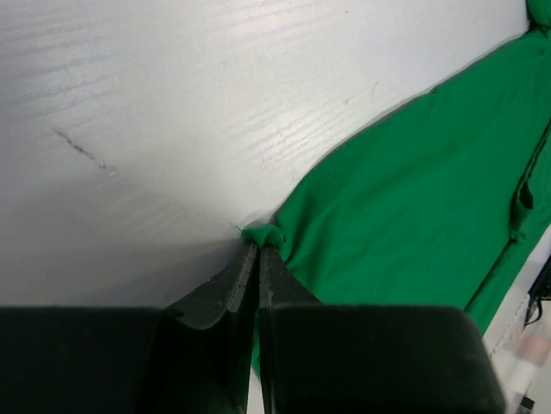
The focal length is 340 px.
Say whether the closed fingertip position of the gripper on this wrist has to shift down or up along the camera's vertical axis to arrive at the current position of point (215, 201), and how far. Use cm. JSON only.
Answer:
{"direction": "up", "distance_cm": 2.1}

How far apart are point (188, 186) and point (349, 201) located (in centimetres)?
9.7

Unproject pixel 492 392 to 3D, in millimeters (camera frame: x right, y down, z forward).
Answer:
(20, 16, 30)

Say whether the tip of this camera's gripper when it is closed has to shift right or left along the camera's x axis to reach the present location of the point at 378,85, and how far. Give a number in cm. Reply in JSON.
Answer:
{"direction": "right", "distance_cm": 6.3}

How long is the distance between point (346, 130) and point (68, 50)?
0.413 feet

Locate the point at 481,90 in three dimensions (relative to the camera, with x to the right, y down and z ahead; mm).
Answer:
(168, -98, 266)

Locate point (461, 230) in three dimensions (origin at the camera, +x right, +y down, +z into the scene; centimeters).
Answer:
(17.7, 1.7, 31.1)

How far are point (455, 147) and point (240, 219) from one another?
7.79 inches

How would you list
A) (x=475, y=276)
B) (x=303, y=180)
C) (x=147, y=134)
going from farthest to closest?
(x=475, y=276) → (x=303, y=180) → (x=147, y=134)

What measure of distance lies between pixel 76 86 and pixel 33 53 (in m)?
0.012

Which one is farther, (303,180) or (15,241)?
(303,180)

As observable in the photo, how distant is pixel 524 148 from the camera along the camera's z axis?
0.381 meters

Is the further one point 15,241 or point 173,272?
point 173,272

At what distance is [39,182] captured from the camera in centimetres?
9.3

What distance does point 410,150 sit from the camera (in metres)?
0.218

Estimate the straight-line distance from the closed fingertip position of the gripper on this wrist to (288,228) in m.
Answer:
0.021

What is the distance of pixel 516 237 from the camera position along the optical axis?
16.79 inches

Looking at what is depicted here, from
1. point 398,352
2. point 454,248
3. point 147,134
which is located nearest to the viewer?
point 398,352

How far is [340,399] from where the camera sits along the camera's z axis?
2.9cm

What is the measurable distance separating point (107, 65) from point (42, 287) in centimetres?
6.8

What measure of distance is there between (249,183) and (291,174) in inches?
0.96

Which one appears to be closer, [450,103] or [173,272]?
[173,272]

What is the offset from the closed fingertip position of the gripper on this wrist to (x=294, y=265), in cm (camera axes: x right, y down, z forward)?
(1.7, 0.9, 1.8)

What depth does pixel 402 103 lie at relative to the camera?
0.203m

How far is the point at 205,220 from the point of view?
0.431 ft

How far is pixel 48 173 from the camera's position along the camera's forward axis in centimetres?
9.4

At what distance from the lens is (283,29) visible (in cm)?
13.4
